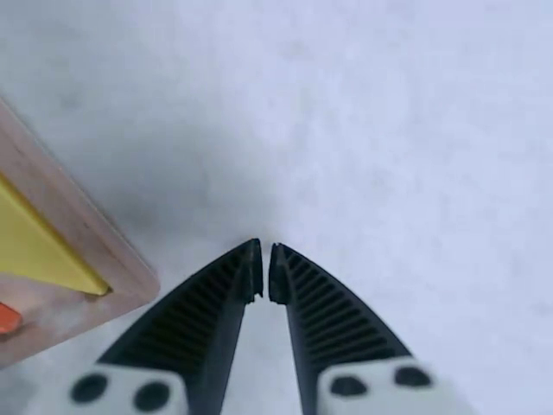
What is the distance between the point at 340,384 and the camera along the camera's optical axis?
0.246 ft

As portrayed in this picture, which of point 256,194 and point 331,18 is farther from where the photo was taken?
point 256,194

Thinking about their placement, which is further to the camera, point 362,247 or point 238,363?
point 238,363

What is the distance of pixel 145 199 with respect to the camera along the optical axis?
120 mm

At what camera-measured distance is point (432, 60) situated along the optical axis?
97mm

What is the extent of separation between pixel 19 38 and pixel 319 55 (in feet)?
0.255

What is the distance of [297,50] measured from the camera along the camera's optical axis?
0.320 ft

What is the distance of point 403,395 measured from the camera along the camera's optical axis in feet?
0.235

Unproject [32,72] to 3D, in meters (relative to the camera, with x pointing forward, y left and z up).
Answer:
(0.104, 0.068, 0.036)

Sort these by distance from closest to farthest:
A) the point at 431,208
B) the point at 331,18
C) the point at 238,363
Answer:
the point at 331,18 < the point at 431,208 < the point at 238,363

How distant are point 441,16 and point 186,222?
9.0 centimetres

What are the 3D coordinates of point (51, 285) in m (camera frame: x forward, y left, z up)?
(0.135, 0.081, -0.027)

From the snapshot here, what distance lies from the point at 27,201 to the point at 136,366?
6.7cm

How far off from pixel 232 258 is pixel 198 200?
0.021m

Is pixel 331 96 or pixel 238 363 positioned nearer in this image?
pixel 331 96

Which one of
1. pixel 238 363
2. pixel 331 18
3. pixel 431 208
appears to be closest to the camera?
pixel 331 18

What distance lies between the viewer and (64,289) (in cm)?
13.5

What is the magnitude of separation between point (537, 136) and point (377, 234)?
50 millimetres

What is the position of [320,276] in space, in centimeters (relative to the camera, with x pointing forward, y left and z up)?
(10.7, -1.0, -1.9)

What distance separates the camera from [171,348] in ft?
0.282

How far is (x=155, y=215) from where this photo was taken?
0.122 m

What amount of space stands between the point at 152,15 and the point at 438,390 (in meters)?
0.104

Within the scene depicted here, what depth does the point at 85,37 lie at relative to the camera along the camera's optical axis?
100 millimetres
